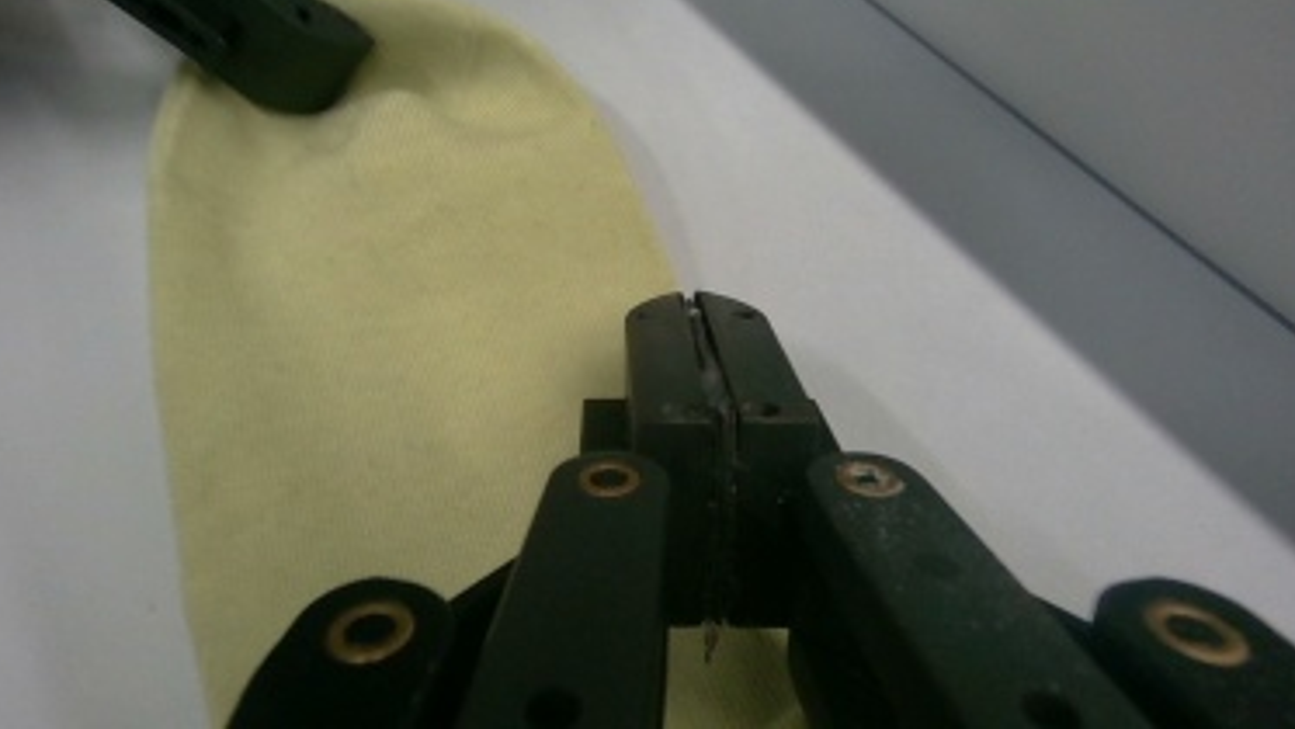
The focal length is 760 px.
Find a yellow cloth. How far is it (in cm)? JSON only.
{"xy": [407, 258], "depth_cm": 11.6}
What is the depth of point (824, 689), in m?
0.065
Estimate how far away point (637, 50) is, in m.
0.154
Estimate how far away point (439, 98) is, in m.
0.135
